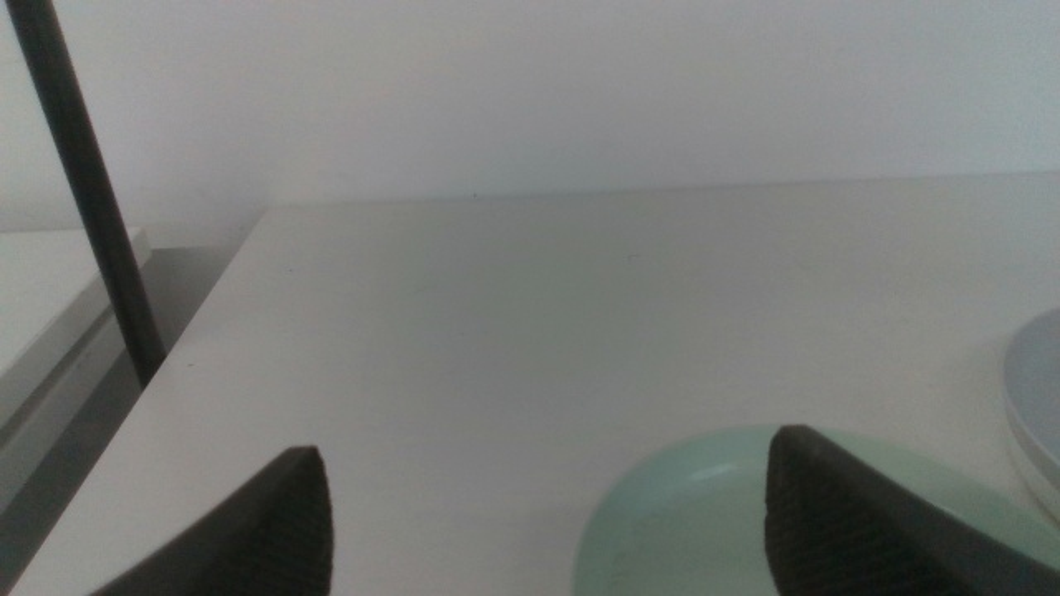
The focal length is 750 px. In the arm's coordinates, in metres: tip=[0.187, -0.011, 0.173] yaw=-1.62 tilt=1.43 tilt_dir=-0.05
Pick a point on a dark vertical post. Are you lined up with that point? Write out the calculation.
Dark vertical post: at (93, 182)
Where the gripper would land if lowered straight down: below the image
Gap right in the image ~ -0.220 m
Gap up in the image ~ 0.266 m
Image right, in the arm's axes = (cos(yaw), sin(yaw)) = (cos(-1.62), sin(-1.62)) = (-0.049, -0.999)
Image up, in the arm's axes = (-sin(yaw), cos(yaw)) = (0.999, -0.049)
Move = gap right * image right + gap up * image up = -0.220 * (-0.049, -0.999) + 0.266 * (0.999, -0.049) = (0.277, 0.207) m
Target = tip + move = (0.187, -0.011) + (0.277, 0.207) = (0.464, 0.196) m
Distance to move = sqrt(0.277**2 + 0.207**2) = 0.346 m
Lined up (within 0.02 m)? 0.346 >= 0.02, so no
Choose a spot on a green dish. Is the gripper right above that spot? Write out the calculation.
Green dish: at (688, 527)
Where the gripper would land if lowered straight down: below the image
Gap right in the image ~ 0.063 m
Gap up in the image ~ 0.138 m
Image right, in the arm's axes = (cos(yaw), sin(yaw)) = (cos(-1.62), sin(-1.62)) = (-0.049, -0.999)
Image up, in the arm's axes = (-sin(yaw), cos(yaw)) = (0.999, -0.049)
Move = gap right * image right + gap up * image up = 0.063 * (-0.049, -0.999) + 0.138 * (0.999, -0.049) = (0.135, -0.070) m
Target = tip + move = (0.187, -0.011) + (0.135, -0.070) = (0.322, -0.081) m
Distance to move = sqrt(0.135**2 + (-0.070)**2) = 0.152 m
Lined up (within 0.02 m)? 0.152 >= 0.02, so no
